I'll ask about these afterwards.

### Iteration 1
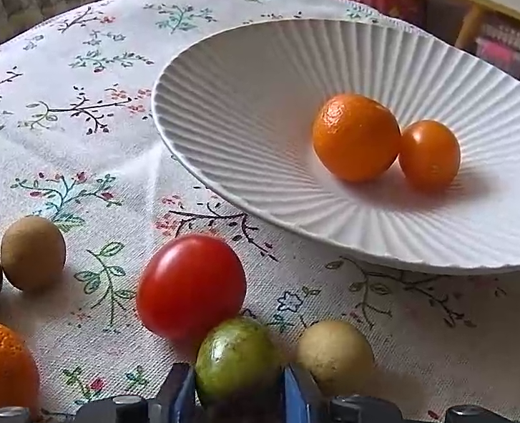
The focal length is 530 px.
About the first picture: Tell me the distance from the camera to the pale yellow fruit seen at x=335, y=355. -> roughly 15.4cm

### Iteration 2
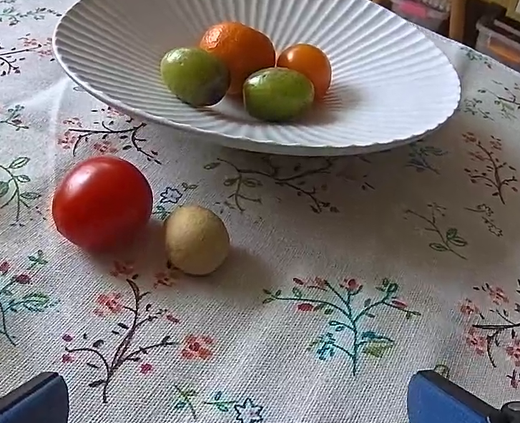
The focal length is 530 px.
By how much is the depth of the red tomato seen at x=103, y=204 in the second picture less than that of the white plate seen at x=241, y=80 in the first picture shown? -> 8.6cm
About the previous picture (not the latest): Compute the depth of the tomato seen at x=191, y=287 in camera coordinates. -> roughly 16.3cm
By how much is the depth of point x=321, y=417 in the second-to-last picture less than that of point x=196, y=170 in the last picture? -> 13.7cm
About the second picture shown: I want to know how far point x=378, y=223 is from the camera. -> roughly 22.6cm
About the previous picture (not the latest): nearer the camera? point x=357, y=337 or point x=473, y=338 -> point x=357, y=337
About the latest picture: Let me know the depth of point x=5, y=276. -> roughly 17.9cm
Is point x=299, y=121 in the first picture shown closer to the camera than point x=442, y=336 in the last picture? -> no
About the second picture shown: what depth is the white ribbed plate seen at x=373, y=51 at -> roughly 30.3cm
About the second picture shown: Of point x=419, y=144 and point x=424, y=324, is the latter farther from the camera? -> no
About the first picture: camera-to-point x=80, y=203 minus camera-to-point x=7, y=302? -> roughly 4.5cm
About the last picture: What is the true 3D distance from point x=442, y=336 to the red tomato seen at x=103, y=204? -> roughly 13.2cm
